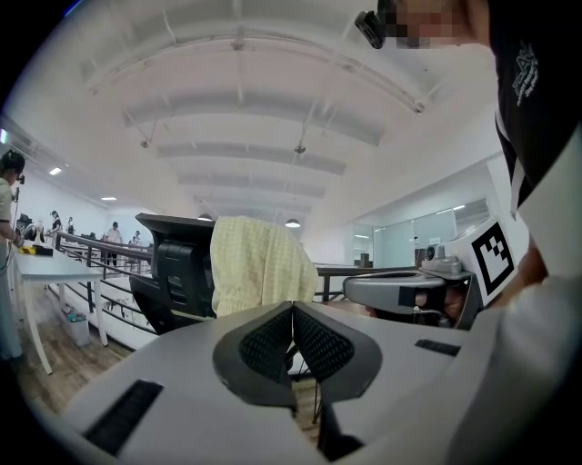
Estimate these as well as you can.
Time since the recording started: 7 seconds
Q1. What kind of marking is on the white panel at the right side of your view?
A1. It has a black and white square-patterned marker, like a fiducial tag.

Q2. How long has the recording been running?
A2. The recording has been running for 7 seconds.

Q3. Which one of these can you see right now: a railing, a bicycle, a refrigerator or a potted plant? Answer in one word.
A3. Railing

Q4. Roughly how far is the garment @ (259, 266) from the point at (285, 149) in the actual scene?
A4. Roughly 11 feet.

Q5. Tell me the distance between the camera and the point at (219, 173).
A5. Looks like 12 feet.

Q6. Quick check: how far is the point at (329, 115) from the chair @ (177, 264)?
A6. Close to 10 feet.

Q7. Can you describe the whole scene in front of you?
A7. I'm in a large, bright indoor space with a white ceiling, railings and several people in the background. My dark gripper jaws are in front of me, with a pale yellow cloth draped over something black just beyond them. Someone in a dark top is close by on the right, next to a handheld device.

